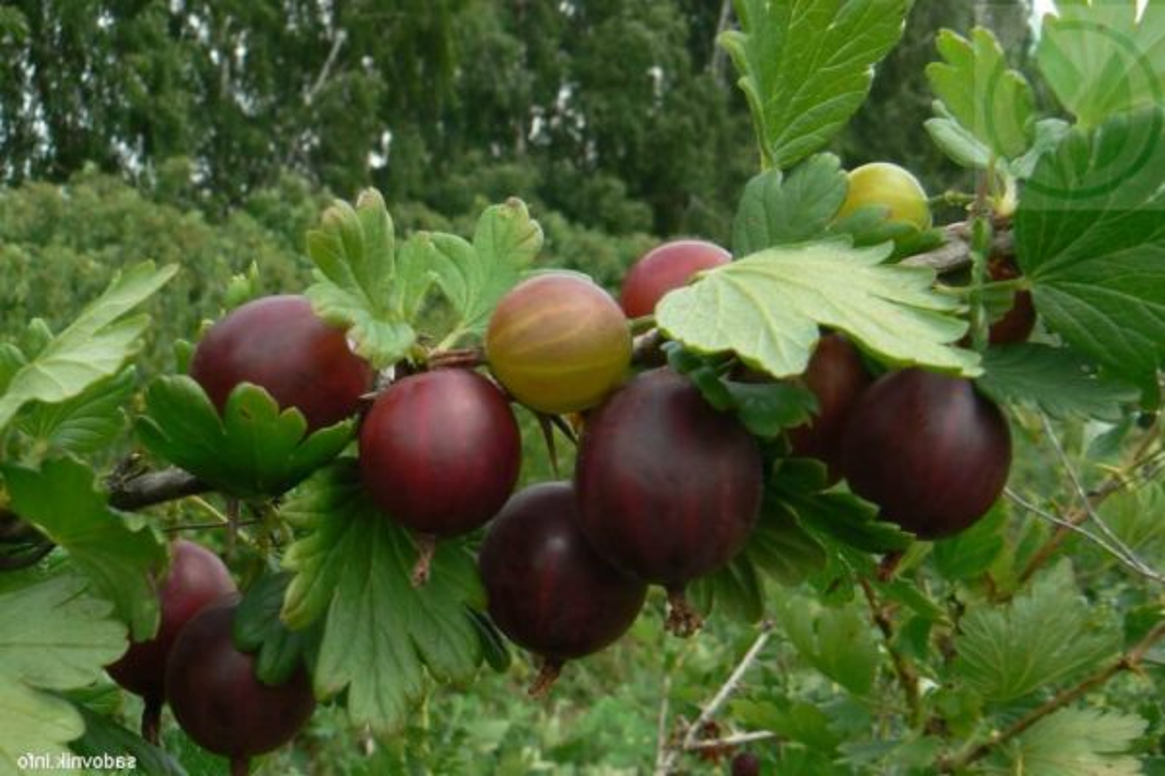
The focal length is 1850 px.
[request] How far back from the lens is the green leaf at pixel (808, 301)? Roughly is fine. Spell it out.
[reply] two hundred one millimetres
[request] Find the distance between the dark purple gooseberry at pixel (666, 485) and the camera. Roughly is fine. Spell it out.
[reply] two hundred eight millimetres
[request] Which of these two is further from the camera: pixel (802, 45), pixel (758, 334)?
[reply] pixel (802, 45)
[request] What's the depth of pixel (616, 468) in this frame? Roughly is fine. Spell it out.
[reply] two hundred nine millimetres
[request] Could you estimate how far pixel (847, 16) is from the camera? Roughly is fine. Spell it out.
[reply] two hundred twenty-six millimetres
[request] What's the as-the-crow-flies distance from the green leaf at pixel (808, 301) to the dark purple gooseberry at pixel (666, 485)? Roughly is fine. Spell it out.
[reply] twenty-six millimetres
